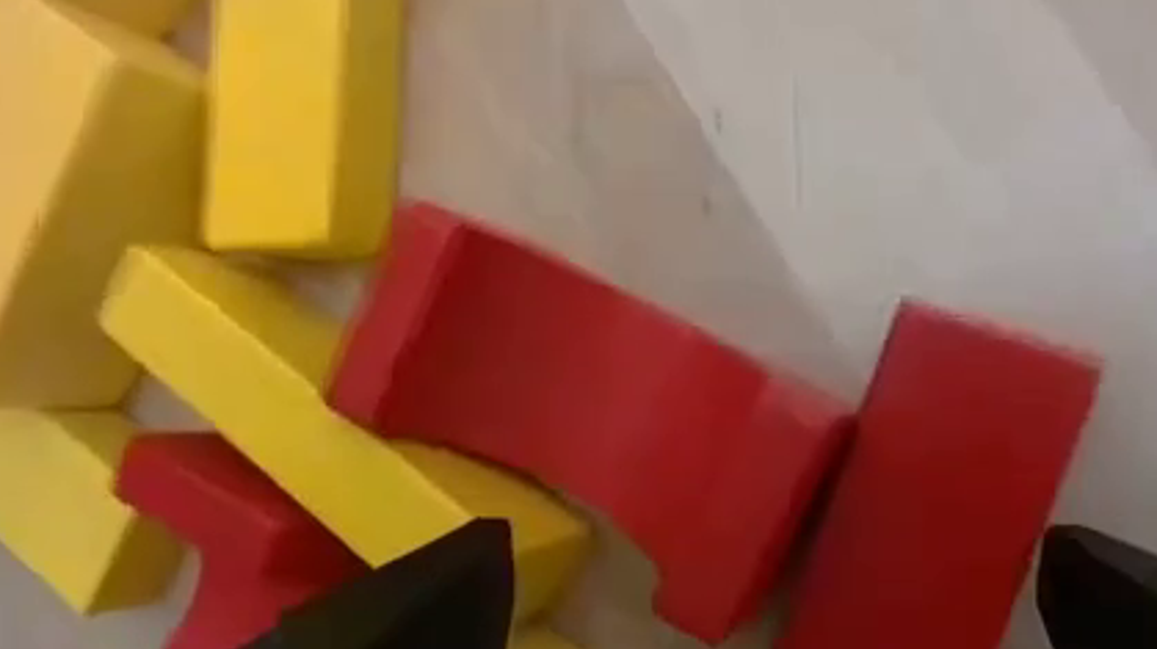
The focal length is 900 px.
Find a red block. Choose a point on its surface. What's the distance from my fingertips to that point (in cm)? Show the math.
Where the fingertips would meet: pixel (789, 553), depth ~ 10.9 cm
Red block: pixel (981, 396), depth ~ 10.0 cm
Ahead = object depth - fingertip depth = 10.0 - 10.9 = -0.9 cm
Right of the fingertips ~ 2.1 cm
Down from the fingertips ~ -1.9 cm
Straight-line distance = sqrt(ahead**2 + right**2 + down**2) = sqrt((-0.9)**2 + 2.1**2 + (-1.9)**2) = 3.0 cm
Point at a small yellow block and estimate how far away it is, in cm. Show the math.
Position in the image: (219, 335)
Edges: (122, 260), (547, 599)
Span in the image = sqrt((547 - 122)**2 + (599 - 260)**2) = 544 px
True span ~ 8.2 cm
Depth = focal length * true span / span in the image = 900 * 8.2 / 544 = 13.6 cm
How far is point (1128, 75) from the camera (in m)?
0.12
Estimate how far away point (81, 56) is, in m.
0.13
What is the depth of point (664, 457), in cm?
11.4
